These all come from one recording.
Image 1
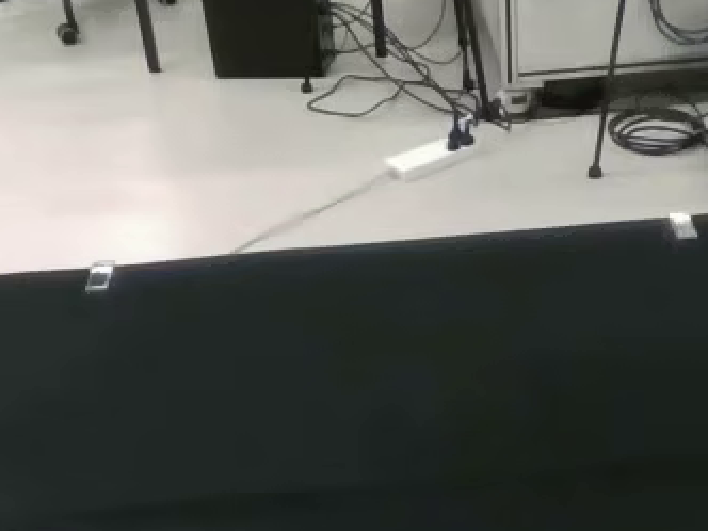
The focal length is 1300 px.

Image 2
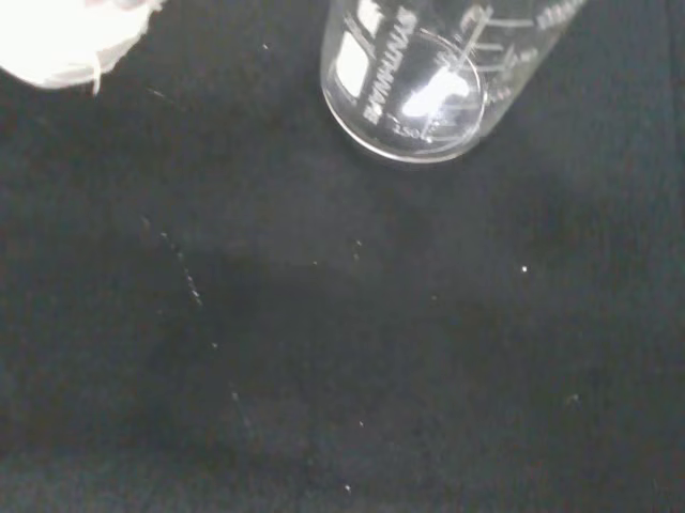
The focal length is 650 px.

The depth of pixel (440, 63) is 0.17m.
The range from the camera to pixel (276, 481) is 0.17m.
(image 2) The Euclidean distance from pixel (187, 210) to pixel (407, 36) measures 0.08m.
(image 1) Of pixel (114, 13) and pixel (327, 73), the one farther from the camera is pixel (114, 13).
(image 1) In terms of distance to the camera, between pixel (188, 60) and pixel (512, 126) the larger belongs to pixel (188, 60).
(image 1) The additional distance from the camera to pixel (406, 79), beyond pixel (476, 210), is 0.59m.
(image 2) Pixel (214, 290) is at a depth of 0.19m.
